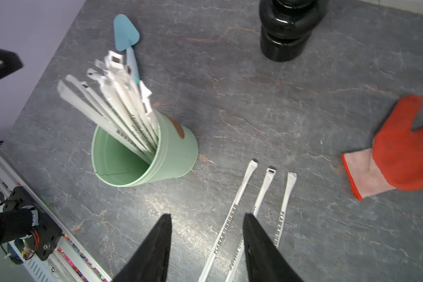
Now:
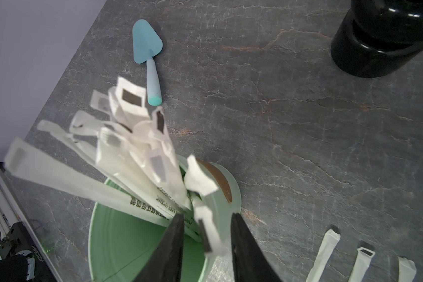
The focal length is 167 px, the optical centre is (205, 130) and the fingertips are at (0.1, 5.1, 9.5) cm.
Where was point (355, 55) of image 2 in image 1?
[269, 47]
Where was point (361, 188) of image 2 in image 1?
[272, 134]
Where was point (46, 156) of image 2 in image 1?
[72, 93]
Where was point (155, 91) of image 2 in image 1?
[134, 73]
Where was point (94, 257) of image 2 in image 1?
[95, 164]
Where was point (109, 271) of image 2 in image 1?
[105, 172]
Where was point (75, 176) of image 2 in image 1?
[87, 106]
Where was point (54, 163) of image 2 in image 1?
[75, 97]
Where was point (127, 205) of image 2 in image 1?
[114, 130]
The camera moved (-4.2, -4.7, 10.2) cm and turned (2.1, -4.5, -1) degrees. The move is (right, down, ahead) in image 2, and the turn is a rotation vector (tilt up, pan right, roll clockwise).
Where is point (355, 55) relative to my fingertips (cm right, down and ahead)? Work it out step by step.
Same point in image 1: (269, 47)
Lens distortion: small
Without the rotation = (269, 47) rotated by (-2.1, 4.5, 1) degrees = (285, 53)
Parallax in x = 285 - 355 = -70 px
Pixels from centre = 285 - 205 = 80 px
Depth = (focal length * move right - pixels from centre * move ahead) / parallax = (167 * (-4.2) - 80 * 10.2) / (-70) = (-701.4 - 816) / (-70) = -1517.4 / (-70) = 21.7 cm
Right of the camera ~ 19.5 cm
Down from the camera ~ -9.0 cm
From the fingertips = (right, down, depth) - fingertips = (19.5, -9.0, 21.7) - (0.1, 5.1, 9.5) = (19.4, -14.1, 12.2) cm
Between the fingers? no
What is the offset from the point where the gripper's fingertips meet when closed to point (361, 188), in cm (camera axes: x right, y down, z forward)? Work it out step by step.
Same point in image 1: (272, 134)
Lens distortion: small
Without the rotation = (272, 134) rotated by (-2.1, 4.5, 1) degrees = (288, 142)
Parallax in x = 288 - 361 = -73 px
Pixels from centre = 288 - 205 = 83 px
Depth = (focal length * move right - pixels from centre * move ahead) / parallax = (167 * (-4.2) - 83 * 10.2) / (-73) = (-701.4 - 846.6) / (-73) = -1548 / (-73) = 21.2 cm
Right of the camera ~ 19.8 cm
Down from the camera ~ 7.0 cm
From the fingertips = (right, down, depth) - fingertips = (19.8, 7.0, 21.2) - (0.1, 5.1, 9.5) = (19.7, 1.9, 11.7) cm
Between the fingers? no
